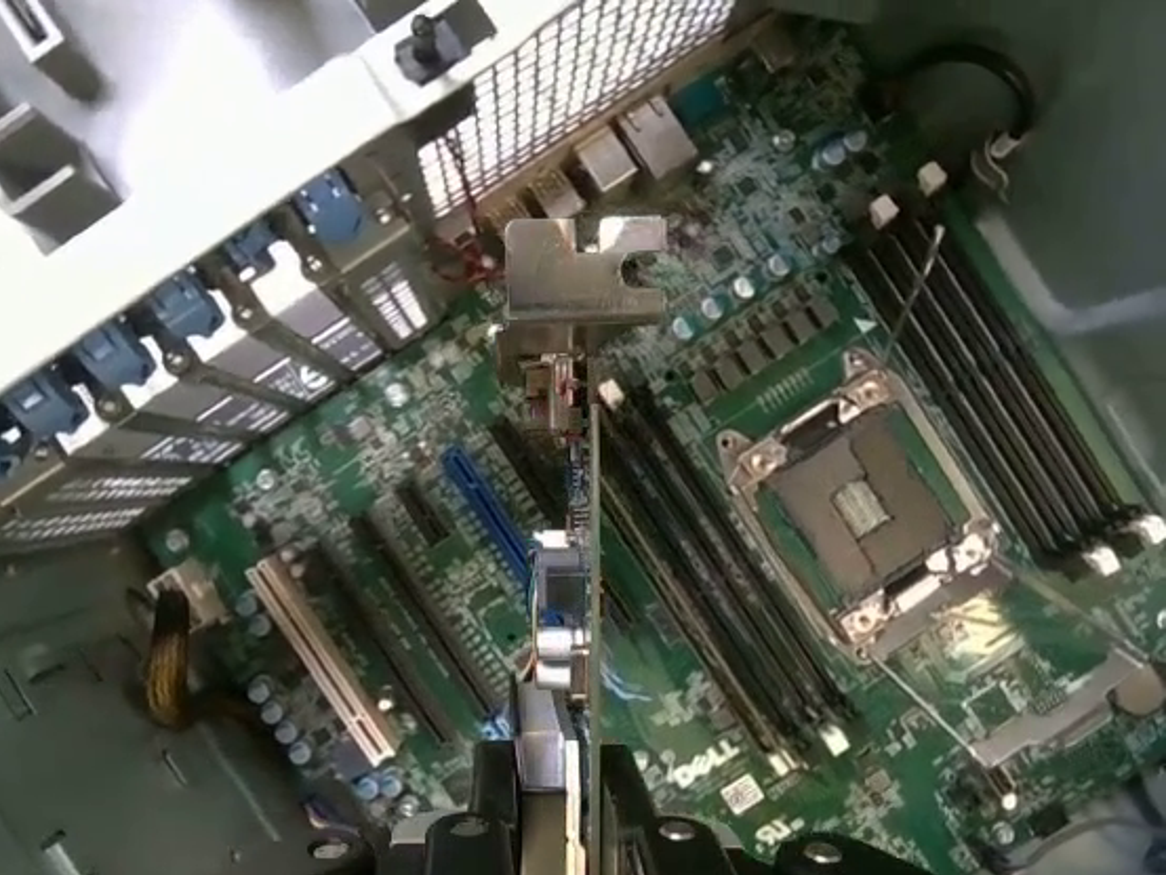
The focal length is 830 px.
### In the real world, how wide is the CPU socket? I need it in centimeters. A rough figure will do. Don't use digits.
Eight centimetres

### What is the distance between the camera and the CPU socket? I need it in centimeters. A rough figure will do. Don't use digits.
Thirty centimetres

